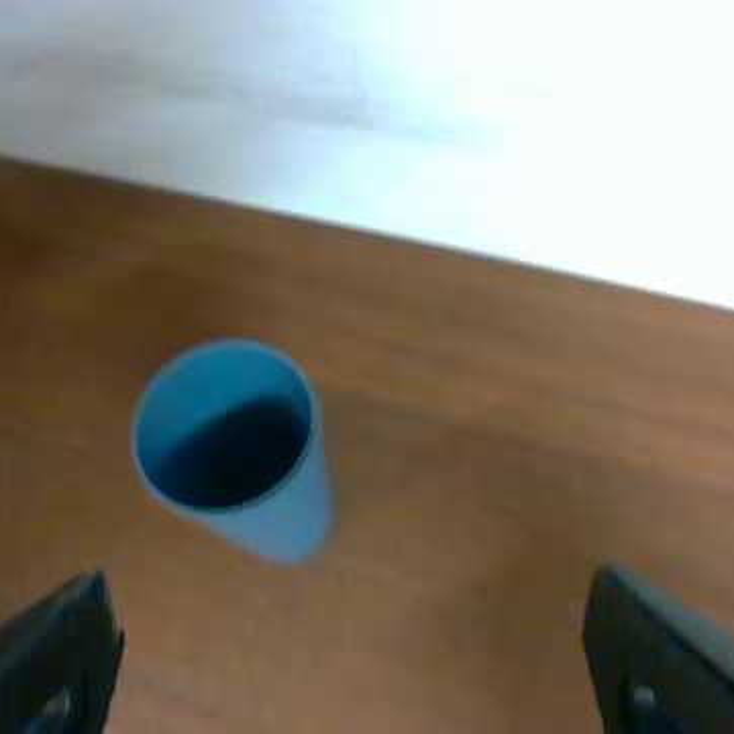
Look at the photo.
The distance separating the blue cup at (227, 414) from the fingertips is 31 cm.
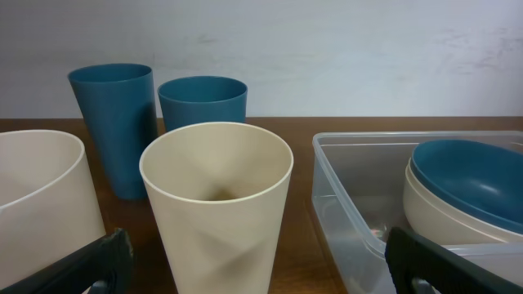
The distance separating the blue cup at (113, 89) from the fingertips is 26 cm.
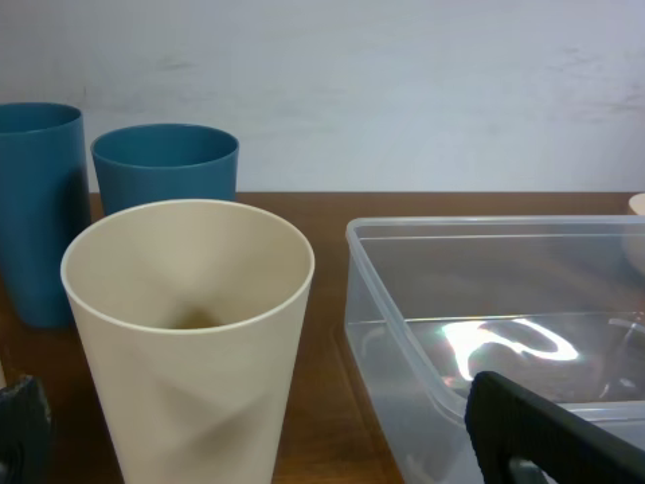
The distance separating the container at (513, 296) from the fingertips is 37 cm.
